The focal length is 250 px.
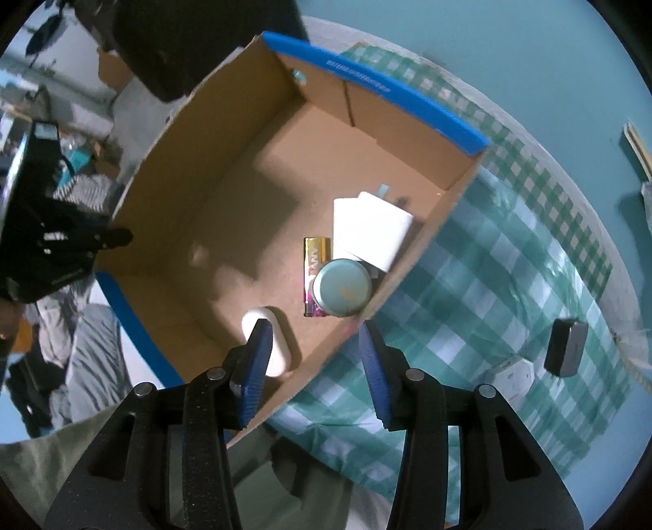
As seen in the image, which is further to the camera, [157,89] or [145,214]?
[157,89]

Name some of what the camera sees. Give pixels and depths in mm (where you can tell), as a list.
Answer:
- green round tin (341, 288): 184 mm
- cloth (489, 261): 220 mm
- open cardboard box (228, 188): 283 mm
- white oval case (279, 353): 238 mm
- black block (565, 347)

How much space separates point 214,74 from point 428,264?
10.91 inches

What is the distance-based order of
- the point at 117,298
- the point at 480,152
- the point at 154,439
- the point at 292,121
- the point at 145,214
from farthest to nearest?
the point at 292,121 → the point at 145,214 → the point at 117,298 → the point at 480,152 → the point at 154,439

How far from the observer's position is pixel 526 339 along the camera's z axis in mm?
204

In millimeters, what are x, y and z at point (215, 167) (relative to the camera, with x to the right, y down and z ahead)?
(-118, -113, 265)

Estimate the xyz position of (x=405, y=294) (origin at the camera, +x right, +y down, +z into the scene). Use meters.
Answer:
(0.090, 0.030, 0.239)

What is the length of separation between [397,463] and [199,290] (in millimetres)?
332

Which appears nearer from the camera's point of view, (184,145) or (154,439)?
(154,439)

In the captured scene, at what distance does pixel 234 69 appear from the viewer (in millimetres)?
179

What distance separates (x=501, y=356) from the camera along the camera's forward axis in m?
0.211

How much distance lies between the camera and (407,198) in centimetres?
24.0

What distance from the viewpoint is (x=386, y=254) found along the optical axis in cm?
18.9

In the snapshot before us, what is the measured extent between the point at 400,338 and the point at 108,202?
1.039 metres

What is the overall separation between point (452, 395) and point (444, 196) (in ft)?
0.649

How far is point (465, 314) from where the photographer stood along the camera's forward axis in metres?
0.224

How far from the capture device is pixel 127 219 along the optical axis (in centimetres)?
20.2

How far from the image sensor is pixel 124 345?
0.616 meters
